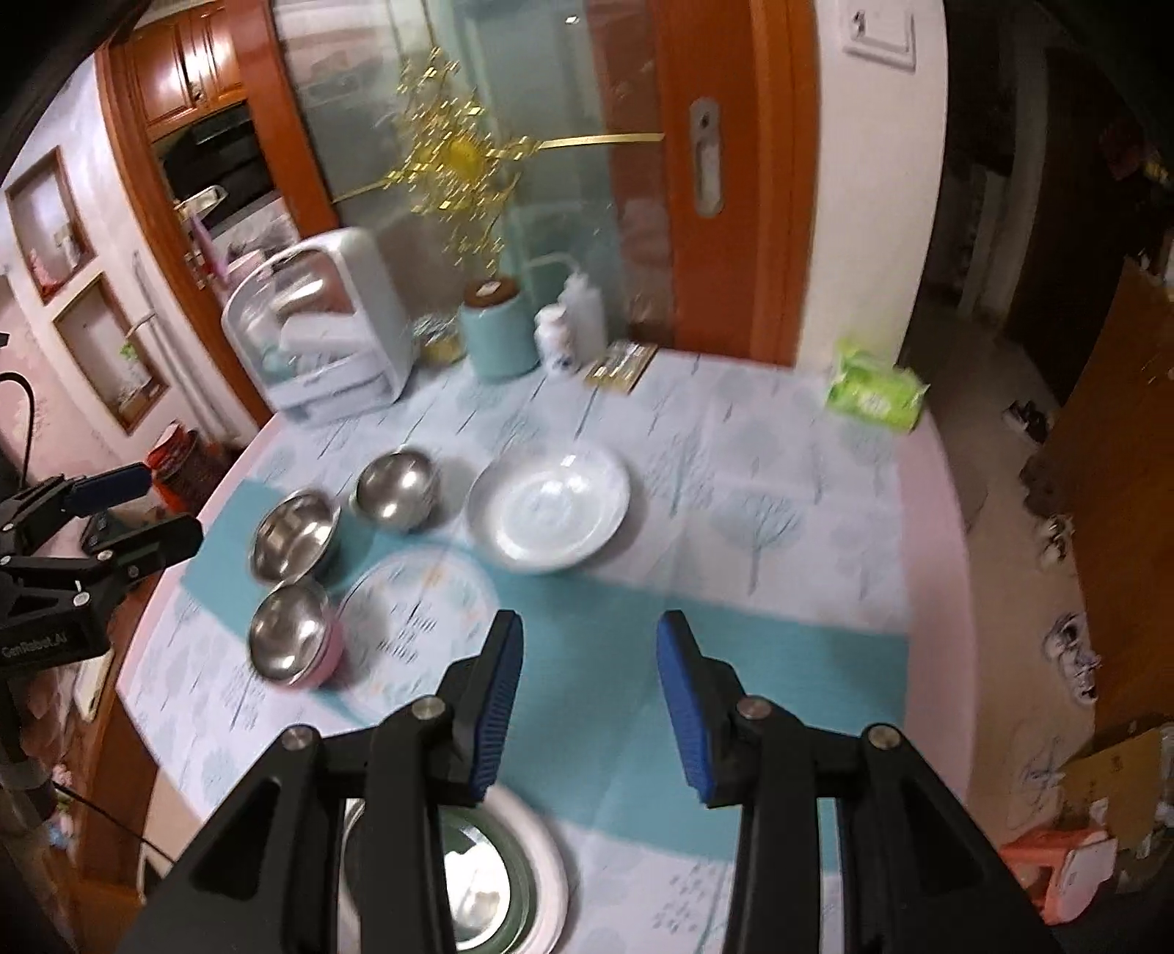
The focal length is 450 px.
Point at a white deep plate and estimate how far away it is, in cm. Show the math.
Pixel: (551, 507)
Edges: (466, 514), (630, 501)
Apparent span = √((630 − 466)² + (514 − 501)²) = 165 px
Real span ≈ 18.5 cm
Distance = focal length × real span ÷ apparent span = 450 × 18.5 ÷ 165 = 50.5 cm
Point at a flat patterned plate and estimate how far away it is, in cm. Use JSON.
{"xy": [419, 610], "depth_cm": 44.3}
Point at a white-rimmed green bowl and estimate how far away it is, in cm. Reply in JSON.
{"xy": [500, 881], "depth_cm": 26.0}
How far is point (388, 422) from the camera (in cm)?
64.5
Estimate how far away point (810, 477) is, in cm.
47.7
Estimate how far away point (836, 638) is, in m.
0.363
